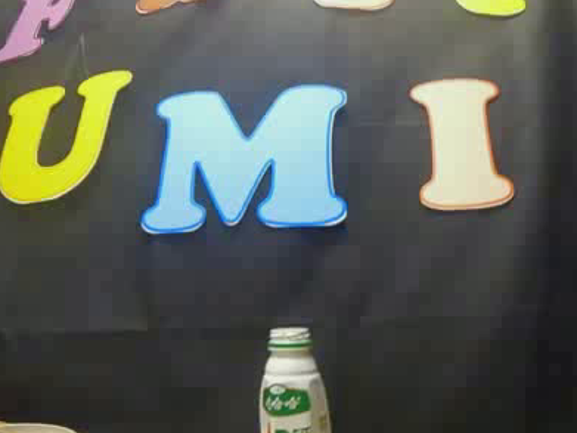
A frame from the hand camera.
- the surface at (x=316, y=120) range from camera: 83.6 cm.
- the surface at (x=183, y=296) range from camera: 75.4 cm.
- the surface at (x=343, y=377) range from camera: 68.2 cm.
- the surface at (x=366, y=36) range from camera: 89.7 cm.
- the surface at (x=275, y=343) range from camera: 39.3 cm.
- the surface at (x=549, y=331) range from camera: 64.8 cm.
